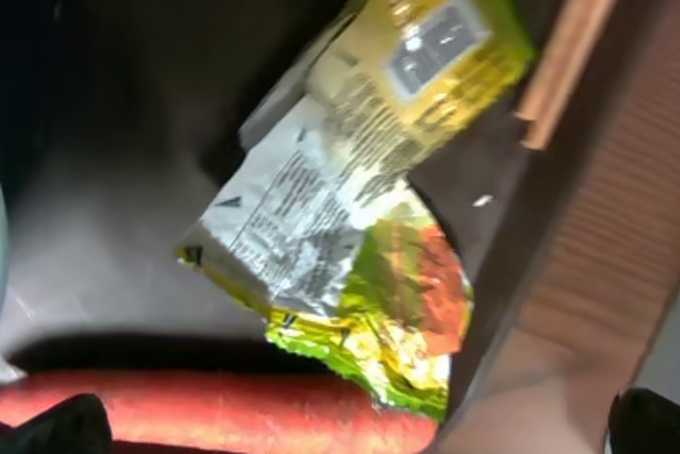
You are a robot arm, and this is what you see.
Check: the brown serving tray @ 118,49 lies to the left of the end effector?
Yes.
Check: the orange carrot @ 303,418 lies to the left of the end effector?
Yes.
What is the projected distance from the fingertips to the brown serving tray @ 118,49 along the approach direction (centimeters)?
7.2 centimeters.
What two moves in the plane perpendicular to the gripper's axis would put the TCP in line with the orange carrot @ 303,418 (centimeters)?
Left: 1.7 centimeters, down: 5.0 centimeters.
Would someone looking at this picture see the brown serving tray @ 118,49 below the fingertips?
No.
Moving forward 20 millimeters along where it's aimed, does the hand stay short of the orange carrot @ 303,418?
Yes.
